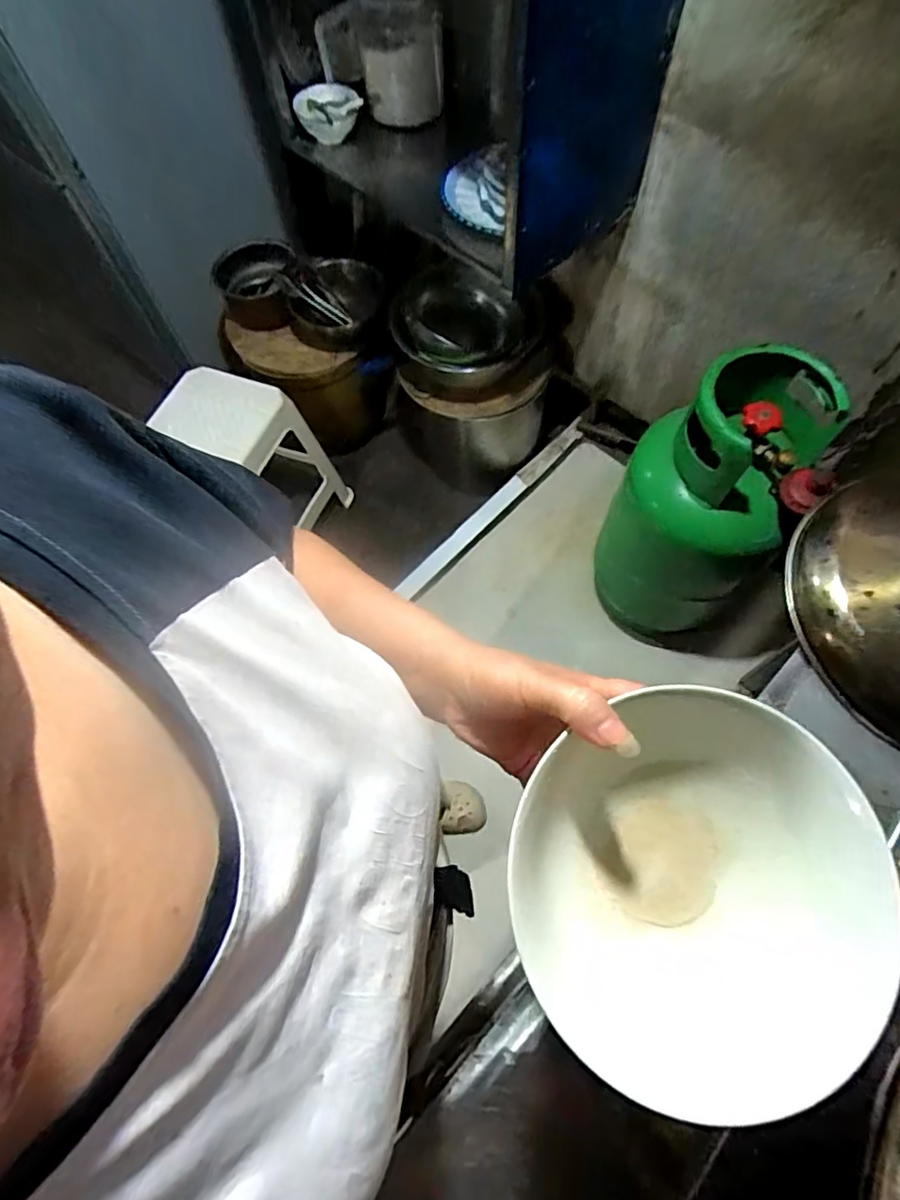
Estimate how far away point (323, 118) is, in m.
1.14
